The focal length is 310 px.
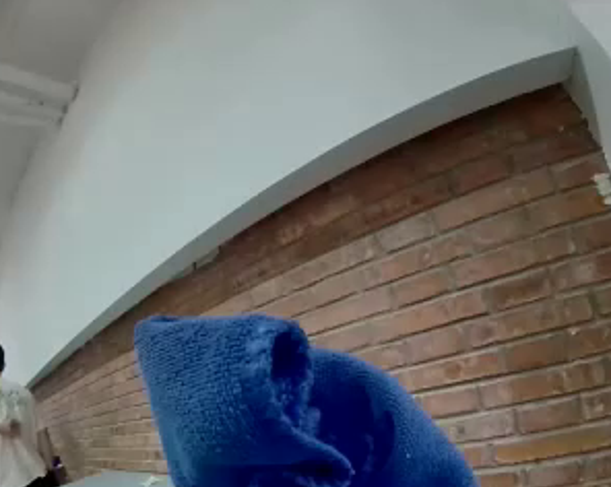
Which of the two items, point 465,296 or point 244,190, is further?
point 244,190

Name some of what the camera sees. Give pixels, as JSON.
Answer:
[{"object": "bunched blue cloth", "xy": [294, 415]}]

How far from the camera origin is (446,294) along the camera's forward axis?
0.597 meters

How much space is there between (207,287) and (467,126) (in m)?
0.808

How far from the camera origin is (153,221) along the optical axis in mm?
920

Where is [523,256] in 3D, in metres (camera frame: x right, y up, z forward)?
(0.407, -0.003, 0.540)

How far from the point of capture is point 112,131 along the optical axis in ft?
3.962

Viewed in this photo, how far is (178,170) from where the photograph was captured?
888 mm

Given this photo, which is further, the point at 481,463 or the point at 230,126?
the point at 230,126

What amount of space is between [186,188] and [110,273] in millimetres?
492

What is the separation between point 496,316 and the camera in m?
0.540

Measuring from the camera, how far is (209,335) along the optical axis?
9.0cm

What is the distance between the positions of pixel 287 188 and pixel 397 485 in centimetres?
67.6

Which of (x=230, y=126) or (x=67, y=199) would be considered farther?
(x=67, y=199)

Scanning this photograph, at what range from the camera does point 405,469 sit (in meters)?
0.086

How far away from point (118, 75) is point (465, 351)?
1.690 metres

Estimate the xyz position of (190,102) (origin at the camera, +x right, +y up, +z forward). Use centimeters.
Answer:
(-32.6, 43.2, 91.9)

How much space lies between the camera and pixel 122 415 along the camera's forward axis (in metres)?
1.152
